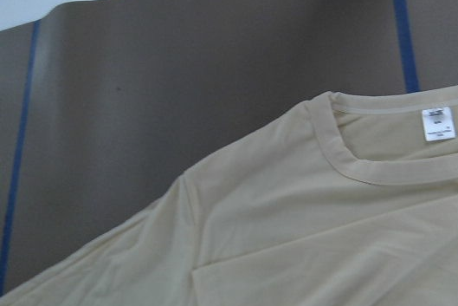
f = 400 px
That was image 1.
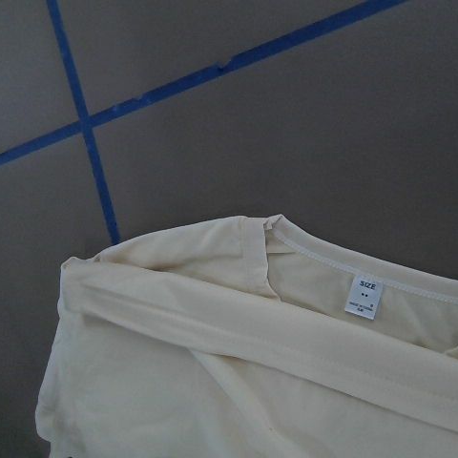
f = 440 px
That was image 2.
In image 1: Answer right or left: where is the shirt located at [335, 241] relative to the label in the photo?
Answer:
left
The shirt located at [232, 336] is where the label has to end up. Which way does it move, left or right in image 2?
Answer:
left
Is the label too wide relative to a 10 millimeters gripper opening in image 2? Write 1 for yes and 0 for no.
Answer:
1
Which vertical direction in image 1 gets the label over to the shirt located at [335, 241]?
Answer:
down
